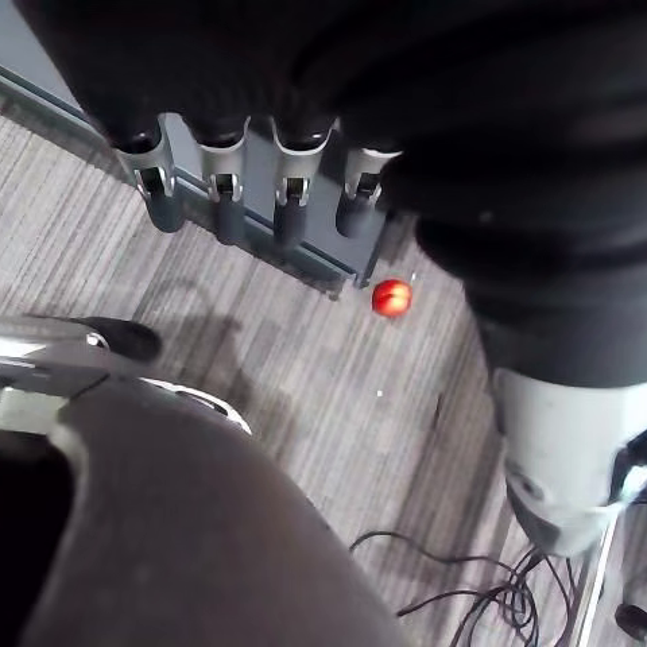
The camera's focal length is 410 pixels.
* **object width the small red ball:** 0.061 m.
